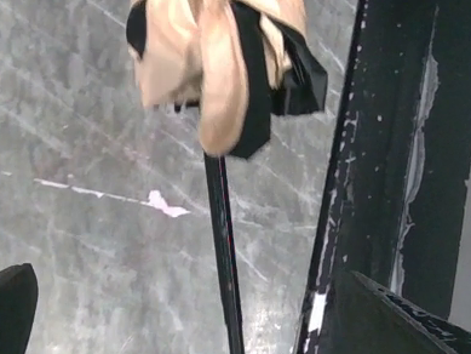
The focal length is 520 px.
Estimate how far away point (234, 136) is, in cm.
19.0
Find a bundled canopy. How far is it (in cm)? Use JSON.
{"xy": [216, 30], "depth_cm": 18.1}
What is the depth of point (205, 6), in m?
0.185
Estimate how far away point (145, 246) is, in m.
0.392
